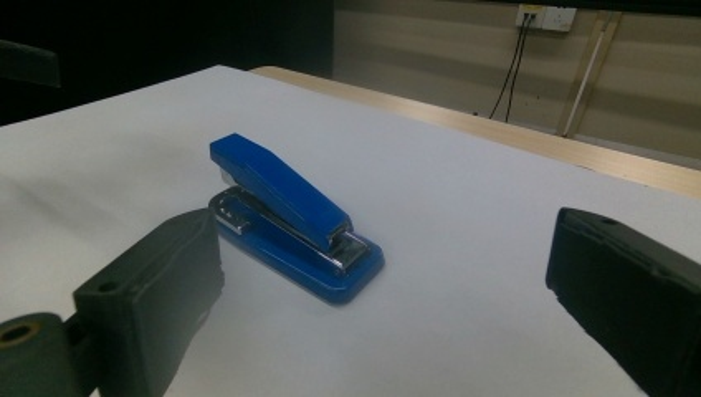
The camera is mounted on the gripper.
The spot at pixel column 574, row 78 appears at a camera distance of one hundred twenty-two centimetres.
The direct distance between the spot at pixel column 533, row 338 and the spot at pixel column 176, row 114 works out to forty-three centimetres.
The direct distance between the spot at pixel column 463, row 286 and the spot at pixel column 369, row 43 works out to one hundred fifty-one centimetres.
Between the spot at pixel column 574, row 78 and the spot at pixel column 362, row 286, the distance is one hundred thirty-five centimetres.
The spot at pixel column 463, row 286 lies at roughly twenty-one centimetres from the camera.
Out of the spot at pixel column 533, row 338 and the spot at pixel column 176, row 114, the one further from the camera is the spot at pixel column 176, row 114.
